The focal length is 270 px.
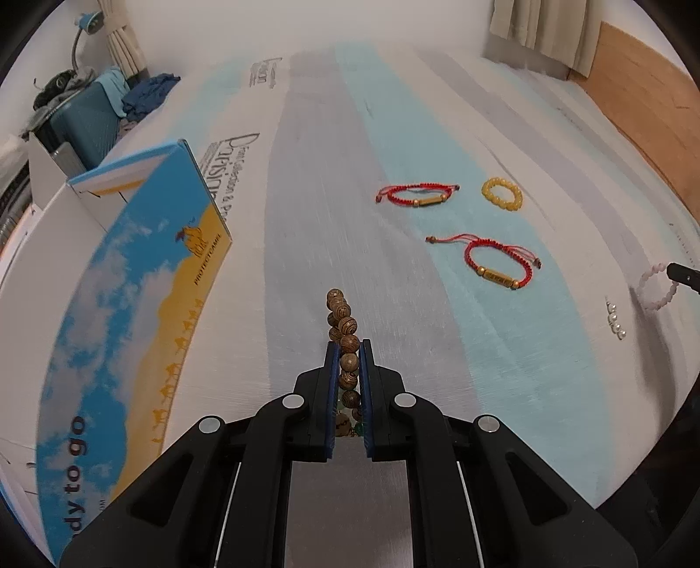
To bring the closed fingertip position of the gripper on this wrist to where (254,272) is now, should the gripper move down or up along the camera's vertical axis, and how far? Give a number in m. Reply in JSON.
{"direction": "up", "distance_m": 0.048}

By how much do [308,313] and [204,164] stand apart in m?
0.33

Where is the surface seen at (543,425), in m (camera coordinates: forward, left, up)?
(0.154, -0.159, -0.113)

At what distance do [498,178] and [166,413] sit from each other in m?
0.45

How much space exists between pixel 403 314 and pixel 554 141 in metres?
0.61

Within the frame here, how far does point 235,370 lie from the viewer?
183mm

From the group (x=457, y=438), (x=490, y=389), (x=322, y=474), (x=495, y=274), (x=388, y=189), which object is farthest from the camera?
(x=388, y=189)

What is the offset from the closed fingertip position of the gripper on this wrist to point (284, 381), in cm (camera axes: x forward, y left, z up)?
(4.9, 4.5, -3.3)

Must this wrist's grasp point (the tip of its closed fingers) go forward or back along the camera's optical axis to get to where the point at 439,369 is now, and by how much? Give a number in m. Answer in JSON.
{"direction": "forward", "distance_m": 0.054}

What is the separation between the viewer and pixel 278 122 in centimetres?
42.1

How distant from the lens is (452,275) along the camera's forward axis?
8.92 inches

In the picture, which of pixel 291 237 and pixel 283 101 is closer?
pixel 291 237

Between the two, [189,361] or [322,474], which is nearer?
[322,474]

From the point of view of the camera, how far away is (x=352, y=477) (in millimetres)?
144

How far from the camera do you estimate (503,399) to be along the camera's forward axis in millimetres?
170

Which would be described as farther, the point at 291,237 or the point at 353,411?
the point at 291,237

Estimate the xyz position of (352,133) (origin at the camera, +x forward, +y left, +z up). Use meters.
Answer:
(0.380, -0.007, 0.246)

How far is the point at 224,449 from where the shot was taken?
6.1 cm

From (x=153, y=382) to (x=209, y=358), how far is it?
5.2cm

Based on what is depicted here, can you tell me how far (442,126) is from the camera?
402 millimetres

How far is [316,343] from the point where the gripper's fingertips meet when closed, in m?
0.07

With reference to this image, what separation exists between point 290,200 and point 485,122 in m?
0.46

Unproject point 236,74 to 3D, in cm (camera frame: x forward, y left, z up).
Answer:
(61.9, 36.8, 70.2)

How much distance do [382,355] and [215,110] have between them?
0.68 meters

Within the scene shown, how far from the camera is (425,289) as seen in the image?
0.720 feet

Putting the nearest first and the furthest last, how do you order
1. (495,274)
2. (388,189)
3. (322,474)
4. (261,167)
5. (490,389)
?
(322,474) → (490,389) → (495,274) → (388,189) → (261,167)

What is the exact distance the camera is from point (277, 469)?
5.2 cm
